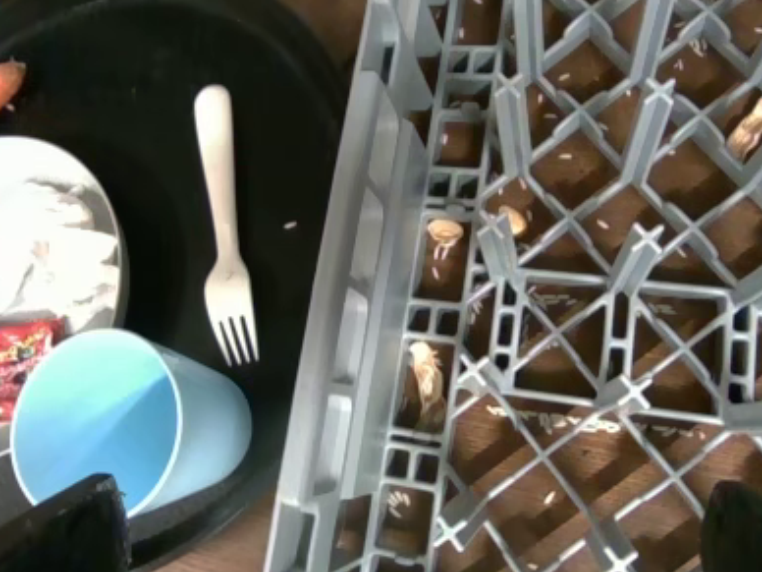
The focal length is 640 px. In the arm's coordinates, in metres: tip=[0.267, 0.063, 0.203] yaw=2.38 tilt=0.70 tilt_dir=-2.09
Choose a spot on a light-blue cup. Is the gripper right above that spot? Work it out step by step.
Light-blue cup: pixel (128, 413)
Spot straight below the gripper: (498, 465)
Offset right in the picture ~ -0.174 m
Offset up in the picture ~ 0.022 m
Picture right, in the arm's axes = (cos(yaw), sin(yaw)) = (cos(2.38), sin(2.38)) = (-0.724, 0.690)
Picture up, in the arm's axes = (-sin(yaw), cos(yaw)) = (-0.690, -0.724)
Move = offset right * picture right + offset up * picture up = -0.174 * (-0.724, 0.690) + 0.022 * (-0.690, -0.724) = (0.111, -0.136) m
Goal = tip + move = (0.267, 0.063) + (0.111, -0.136) = (0.378, -0.073) m
Distance to move = sqrt(0.111**2 + (-0.136)**2) = 0.176 m
Lined up (within 0.02 m)? 0.176 >= 0.02, so no
